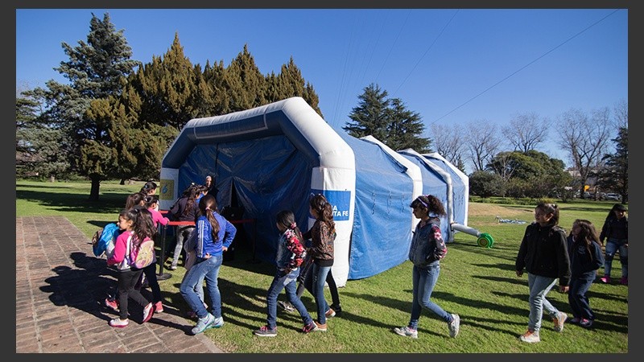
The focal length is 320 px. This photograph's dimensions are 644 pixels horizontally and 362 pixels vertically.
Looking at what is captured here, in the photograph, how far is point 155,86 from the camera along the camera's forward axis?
15664 mm

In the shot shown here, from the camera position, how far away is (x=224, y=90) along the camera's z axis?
17141mm

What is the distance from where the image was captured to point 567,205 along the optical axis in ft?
105

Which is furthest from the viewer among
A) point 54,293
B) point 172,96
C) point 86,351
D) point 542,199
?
point 542,199

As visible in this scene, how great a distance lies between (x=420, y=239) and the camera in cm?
372

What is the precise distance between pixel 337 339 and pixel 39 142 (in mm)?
21743

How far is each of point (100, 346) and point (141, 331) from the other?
427 millimetres

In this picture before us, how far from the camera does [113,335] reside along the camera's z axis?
367 centimetres

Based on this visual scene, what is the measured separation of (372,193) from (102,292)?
4786 millimetres

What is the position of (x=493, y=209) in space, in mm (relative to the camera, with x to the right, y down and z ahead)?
(12736, 2128, 24109)

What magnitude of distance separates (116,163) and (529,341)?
633 inches

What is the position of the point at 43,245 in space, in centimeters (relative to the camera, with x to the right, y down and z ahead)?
(-666, 155, 773)

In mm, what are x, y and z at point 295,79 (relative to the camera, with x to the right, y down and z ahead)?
(-2138, -8073, 25672)

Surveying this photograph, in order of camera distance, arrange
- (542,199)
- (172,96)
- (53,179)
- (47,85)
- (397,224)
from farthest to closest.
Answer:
(53,179)
(542,199)
(47,85)
(172,96)
(397,224)

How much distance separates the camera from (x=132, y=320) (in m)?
4.04

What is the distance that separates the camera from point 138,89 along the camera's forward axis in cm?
1625

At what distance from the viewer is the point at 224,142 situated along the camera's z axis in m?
8.31

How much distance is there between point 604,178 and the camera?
120ft

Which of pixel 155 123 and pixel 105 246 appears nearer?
pixel 105 246

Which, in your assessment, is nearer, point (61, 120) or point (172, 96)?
point (172, 96)

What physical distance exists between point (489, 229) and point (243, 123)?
12.1 metres

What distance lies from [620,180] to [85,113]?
158ft
